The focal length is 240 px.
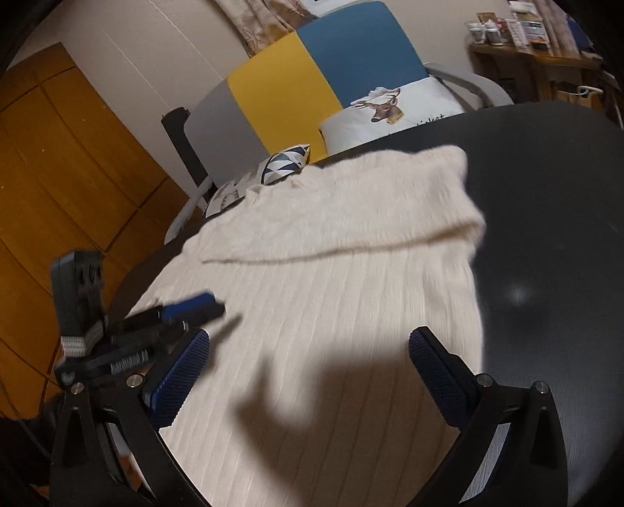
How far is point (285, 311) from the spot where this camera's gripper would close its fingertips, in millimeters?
78

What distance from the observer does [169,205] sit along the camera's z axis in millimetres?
1435

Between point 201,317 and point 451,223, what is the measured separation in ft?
0.688

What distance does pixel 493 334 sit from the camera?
101mm

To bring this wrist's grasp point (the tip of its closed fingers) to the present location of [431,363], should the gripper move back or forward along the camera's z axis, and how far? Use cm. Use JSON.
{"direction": "back", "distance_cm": 4.9}

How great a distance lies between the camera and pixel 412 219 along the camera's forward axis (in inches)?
7.16

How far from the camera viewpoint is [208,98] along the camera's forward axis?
34.82 inches

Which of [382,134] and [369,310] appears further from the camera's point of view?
[382,134]

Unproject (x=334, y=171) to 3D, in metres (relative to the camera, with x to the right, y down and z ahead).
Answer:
(0.036, -0.122, 0.316)

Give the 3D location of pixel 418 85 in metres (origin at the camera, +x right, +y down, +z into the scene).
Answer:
(0.365, -0.576, 0.572)

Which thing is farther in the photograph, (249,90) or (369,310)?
(249,90)

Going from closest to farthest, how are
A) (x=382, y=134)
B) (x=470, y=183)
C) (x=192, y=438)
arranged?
(x=192, y=438) < (x=470, y=183) < (x=382, y=134)

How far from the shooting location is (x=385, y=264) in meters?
0.179

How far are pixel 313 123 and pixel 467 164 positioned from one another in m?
0.797

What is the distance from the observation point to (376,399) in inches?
4.60

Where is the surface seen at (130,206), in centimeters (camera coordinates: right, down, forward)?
(-109.8, -32.6, 115.1)

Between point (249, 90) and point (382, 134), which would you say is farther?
point (249, 90)

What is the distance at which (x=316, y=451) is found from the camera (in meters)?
0.110

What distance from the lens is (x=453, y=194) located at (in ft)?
0.515

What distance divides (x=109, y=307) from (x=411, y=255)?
1.243 m

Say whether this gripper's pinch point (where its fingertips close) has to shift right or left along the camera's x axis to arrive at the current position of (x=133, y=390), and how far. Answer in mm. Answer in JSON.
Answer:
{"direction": "left", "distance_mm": 58}

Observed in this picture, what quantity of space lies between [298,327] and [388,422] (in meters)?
0.103

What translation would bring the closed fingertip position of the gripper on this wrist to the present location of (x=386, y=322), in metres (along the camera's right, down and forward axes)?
(0.050, 0.005, 0.018)

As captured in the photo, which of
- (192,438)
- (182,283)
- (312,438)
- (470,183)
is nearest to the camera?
(312,438)

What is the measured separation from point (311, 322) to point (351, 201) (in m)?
0.137

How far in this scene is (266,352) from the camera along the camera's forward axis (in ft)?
0.603

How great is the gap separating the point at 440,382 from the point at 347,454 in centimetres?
7.5
